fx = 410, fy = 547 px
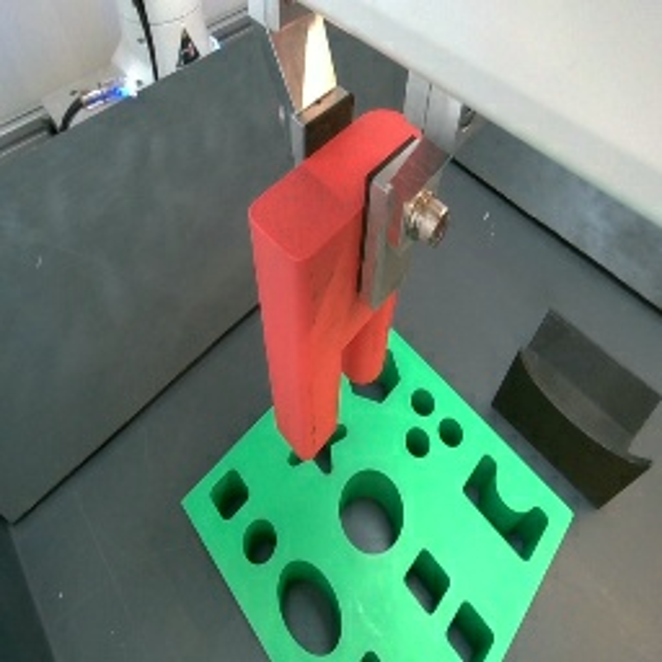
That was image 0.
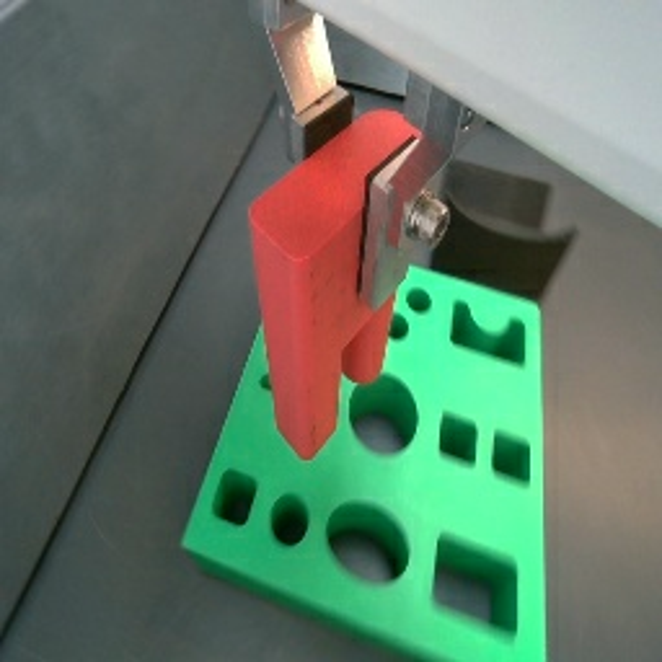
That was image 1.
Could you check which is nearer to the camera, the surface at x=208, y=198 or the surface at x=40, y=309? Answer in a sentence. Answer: Between the surface at x=208, y=198 and the surface at x=40, y=309, the one closer to the camera is the surface at x=40, y=309.
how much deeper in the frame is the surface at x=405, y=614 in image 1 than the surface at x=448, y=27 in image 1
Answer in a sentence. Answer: The surface at x=405, y=614 in image 1 is farther from the camera than the surface at x=448, y=27 in image 1 by 0.179 meters.
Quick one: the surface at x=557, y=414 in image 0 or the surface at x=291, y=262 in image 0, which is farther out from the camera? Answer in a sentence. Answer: Of the two, the surface at x=291, y=262 in image 0 and the surface at x=557, y=414 in image 0, the farther is the surface at x=557, y=414 in image 0.
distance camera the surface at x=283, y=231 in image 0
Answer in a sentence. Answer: Seen from the camera, the surface at x=283, y=231 in image 0 lies at a depth of 0.119 meters.
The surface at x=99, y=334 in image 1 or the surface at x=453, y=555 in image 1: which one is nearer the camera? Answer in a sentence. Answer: Of the surface at x=99, y=334 in image 1 and the surface at x=453, y=555 in image 1, the one in front from the camera's view is the surface at x=453, y=555 in image 1.
